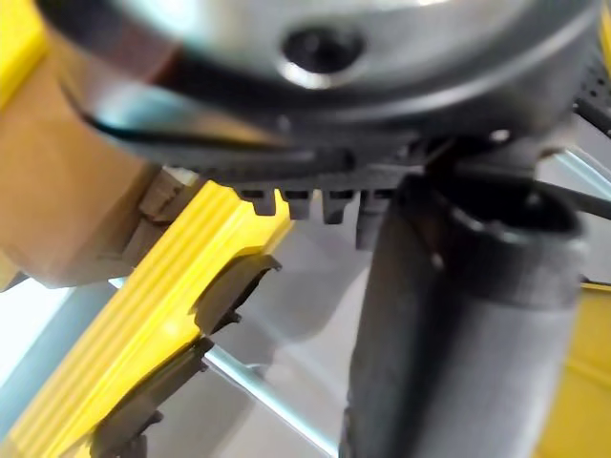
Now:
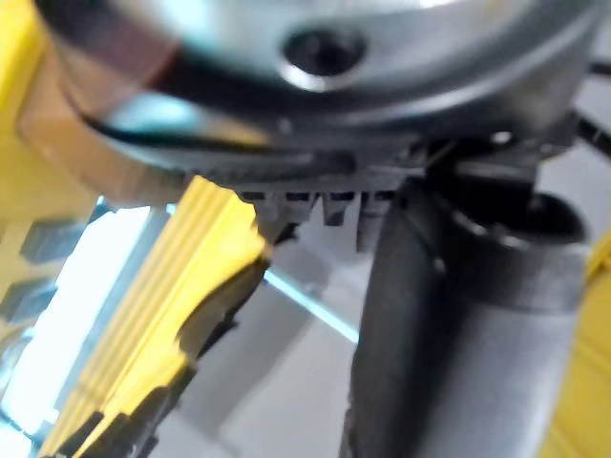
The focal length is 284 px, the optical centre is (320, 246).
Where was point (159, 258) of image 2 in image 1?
[84, 355]
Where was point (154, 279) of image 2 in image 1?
[75, 377]
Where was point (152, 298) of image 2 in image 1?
[70, 398]
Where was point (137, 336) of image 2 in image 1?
[50, 439]
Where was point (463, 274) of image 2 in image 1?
on the gripper
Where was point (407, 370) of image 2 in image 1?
on the gripper
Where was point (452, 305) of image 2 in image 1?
on the gripper
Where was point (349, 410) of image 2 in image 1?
on the gripper
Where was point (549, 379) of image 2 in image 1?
on the gripper
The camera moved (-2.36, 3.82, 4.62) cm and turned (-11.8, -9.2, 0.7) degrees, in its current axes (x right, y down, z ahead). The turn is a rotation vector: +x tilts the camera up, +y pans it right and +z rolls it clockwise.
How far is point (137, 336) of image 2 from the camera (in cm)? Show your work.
Same point in image 1: (50, 439)
Lens distortion: too large to triangulate
Depth ≈ 34.1 cm
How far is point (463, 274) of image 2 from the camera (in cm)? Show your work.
Same point in image 1: it moves with the camera, so can't triangulate
Depth ≈ 4.2 cm
